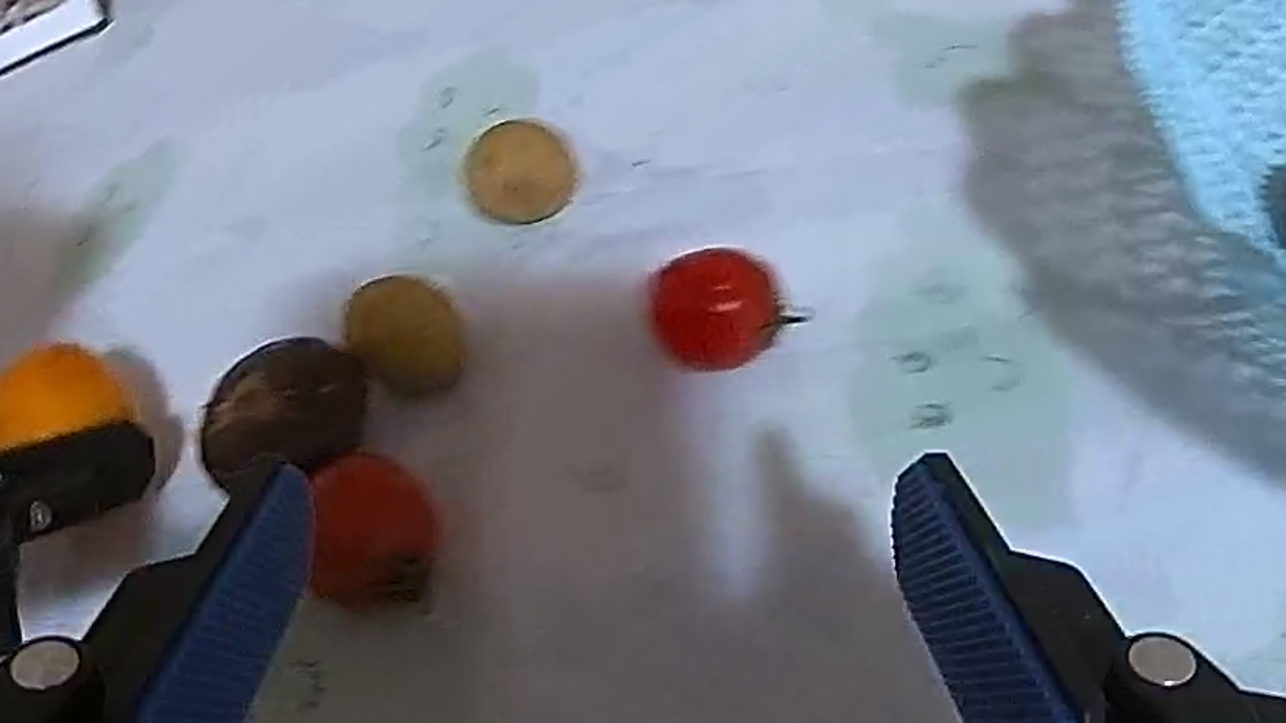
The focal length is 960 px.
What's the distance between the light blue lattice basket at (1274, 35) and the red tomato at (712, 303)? My estimate is 0.177 metres.
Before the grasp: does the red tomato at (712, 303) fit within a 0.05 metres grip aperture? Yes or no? Yes.
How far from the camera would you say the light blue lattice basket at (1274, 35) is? Estimated at 0.209 metres.
